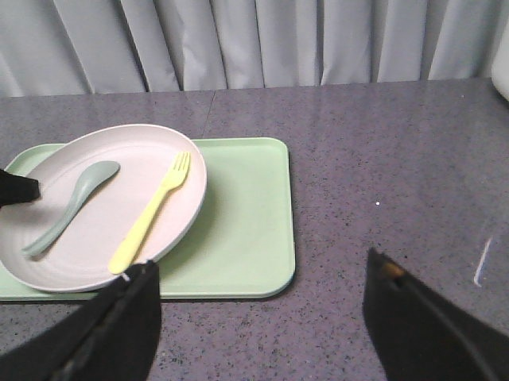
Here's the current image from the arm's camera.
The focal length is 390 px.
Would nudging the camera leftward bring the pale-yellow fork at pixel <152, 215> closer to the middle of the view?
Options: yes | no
yes
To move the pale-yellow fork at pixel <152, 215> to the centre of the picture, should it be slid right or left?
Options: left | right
right
